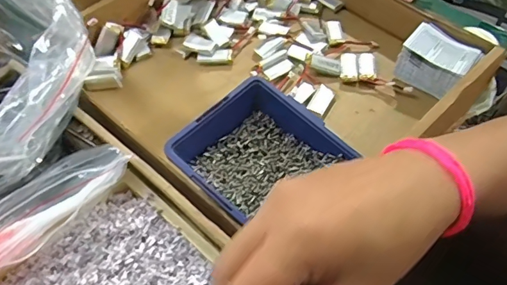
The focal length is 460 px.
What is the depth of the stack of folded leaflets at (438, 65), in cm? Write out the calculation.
Opposite edges: (404, 41), (466, 74)
True span ≈ 7.8 cm
Apparent span = √((466 − 404)² + (74 − 41)²) = 70 px
Depth = focal length × true span ÷ apparent span = 460 × 7.8 ÷ 70 = 51.3 cm
